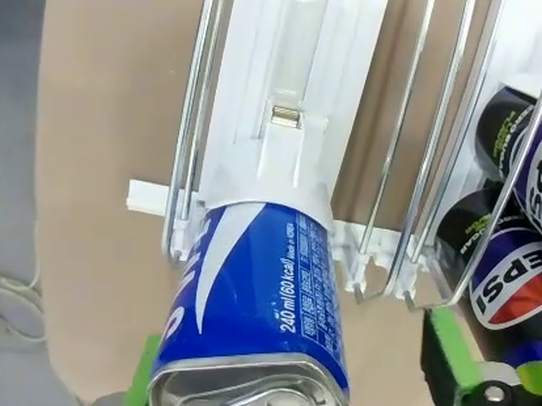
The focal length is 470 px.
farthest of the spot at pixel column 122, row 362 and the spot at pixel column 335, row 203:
the spot at pixel column 122, row 362
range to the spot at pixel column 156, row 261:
0.257 m
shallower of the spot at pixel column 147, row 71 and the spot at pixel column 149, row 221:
the spot at pixel column 147, row 71
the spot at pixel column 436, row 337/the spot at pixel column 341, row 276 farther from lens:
the spot at pixel column 341, row 276
